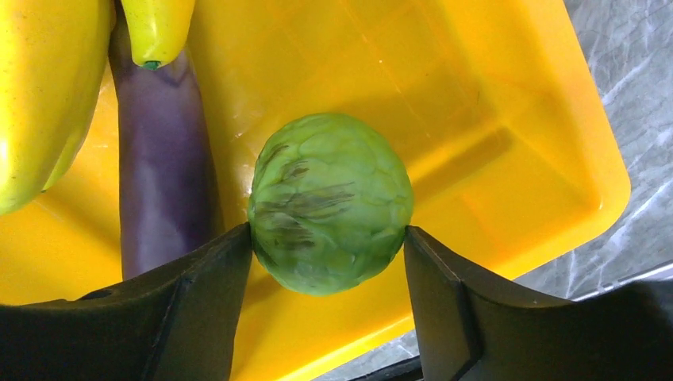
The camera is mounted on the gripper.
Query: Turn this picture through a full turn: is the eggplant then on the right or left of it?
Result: left
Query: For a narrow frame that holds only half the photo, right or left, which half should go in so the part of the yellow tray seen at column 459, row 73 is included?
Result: right
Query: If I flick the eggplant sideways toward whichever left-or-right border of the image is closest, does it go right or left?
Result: left
